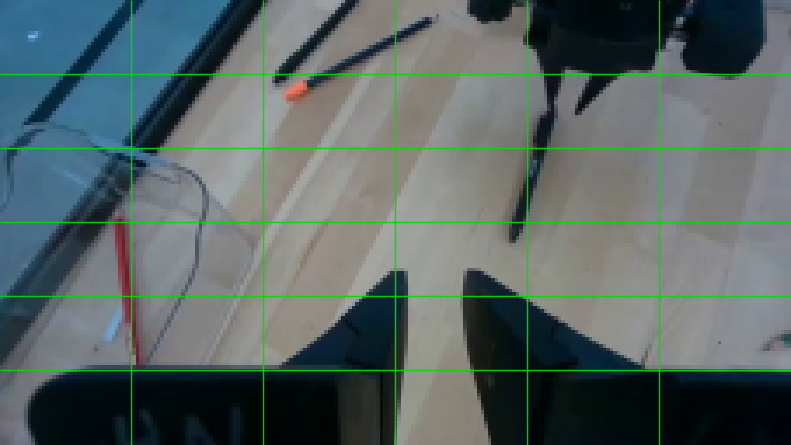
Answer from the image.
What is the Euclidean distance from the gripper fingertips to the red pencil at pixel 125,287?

34.8 cm

